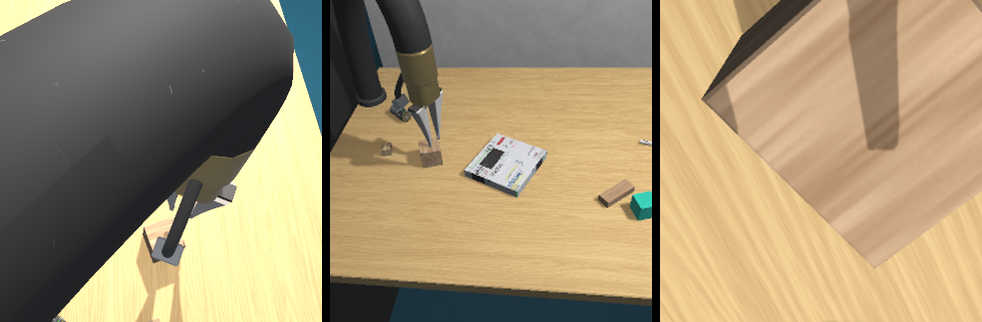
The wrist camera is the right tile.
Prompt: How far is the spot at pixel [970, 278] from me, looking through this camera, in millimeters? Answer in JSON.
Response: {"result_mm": 192}

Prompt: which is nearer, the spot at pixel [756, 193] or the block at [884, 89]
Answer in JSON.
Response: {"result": "block at [884, 89]"}

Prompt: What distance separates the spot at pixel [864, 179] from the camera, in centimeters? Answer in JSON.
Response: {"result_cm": 12.3}

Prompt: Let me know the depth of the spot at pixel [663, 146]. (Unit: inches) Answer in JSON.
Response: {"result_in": 7.0}

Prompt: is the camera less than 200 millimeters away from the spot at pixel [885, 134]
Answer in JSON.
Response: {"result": true}

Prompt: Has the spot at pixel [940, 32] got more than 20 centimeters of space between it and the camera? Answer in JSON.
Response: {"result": false}

